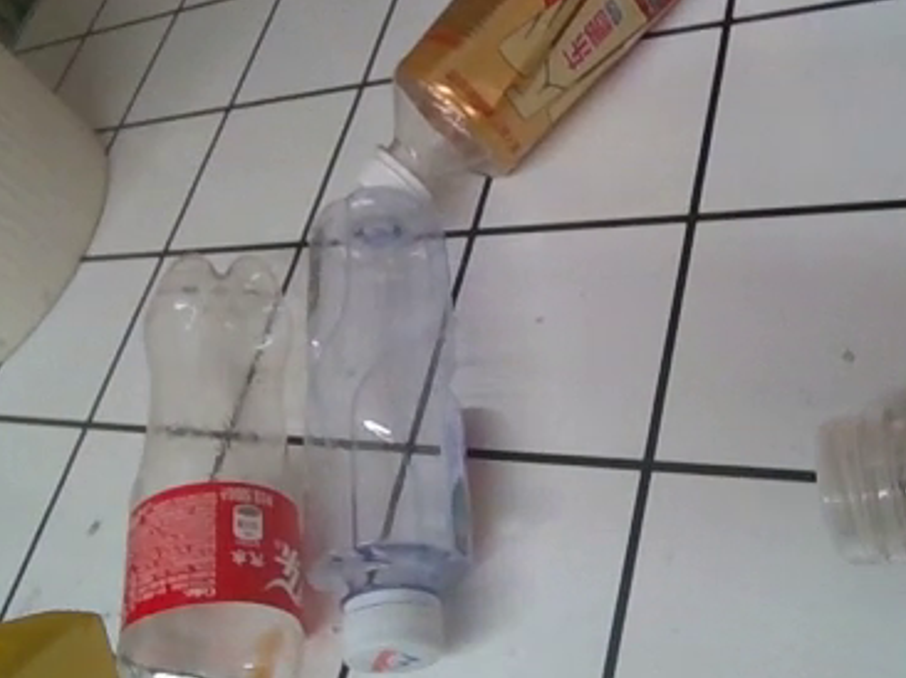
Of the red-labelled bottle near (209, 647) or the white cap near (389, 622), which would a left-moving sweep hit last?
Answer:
The red-labelled bottle.
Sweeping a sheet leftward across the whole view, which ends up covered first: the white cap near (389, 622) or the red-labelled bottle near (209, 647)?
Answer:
The white cap.
